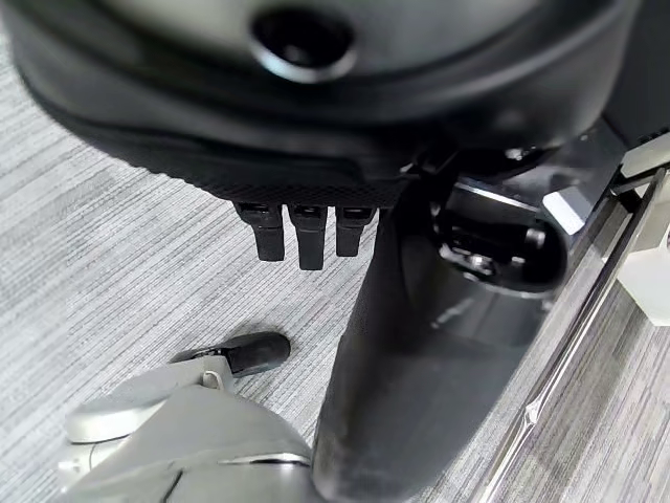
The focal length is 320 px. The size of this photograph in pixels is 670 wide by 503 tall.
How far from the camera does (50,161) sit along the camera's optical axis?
21.66 inches

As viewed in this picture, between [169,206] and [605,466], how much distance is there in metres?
1.200

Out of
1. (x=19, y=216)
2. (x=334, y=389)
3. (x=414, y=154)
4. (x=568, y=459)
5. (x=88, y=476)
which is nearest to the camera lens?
(x=414, y=154)

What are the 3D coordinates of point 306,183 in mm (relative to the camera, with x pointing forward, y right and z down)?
(73, -10, -18)

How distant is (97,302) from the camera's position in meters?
0.544

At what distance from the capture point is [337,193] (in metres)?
0.079

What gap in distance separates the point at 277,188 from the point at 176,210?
0.612 m

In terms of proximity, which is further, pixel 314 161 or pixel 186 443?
pixel 186 443

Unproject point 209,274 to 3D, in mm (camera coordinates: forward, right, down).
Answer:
(600, -265, 20)

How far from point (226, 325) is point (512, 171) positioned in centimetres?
60.9

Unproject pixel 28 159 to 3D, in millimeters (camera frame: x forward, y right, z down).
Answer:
(541, -554, -179)

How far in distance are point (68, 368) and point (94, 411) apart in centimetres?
37.4

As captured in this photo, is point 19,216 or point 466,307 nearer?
point 466,307

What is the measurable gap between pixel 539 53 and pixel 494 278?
0.127ft

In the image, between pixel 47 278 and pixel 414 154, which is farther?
pixel 47 278

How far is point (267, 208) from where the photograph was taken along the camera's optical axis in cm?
11.6

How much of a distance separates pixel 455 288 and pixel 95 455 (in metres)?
0.304

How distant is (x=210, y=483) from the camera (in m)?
0.149

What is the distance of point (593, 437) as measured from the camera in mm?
805

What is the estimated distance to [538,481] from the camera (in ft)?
2.408

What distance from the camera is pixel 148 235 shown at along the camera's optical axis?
1.901 ft

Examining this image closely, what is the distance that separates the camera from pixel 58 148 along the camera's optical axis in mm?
556

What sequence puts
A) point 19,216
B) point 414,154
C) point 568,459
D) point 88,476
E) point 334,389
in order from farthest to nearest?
point 568,459 → point 19,216 → point 88,476 → point 334,389 → point 414,154
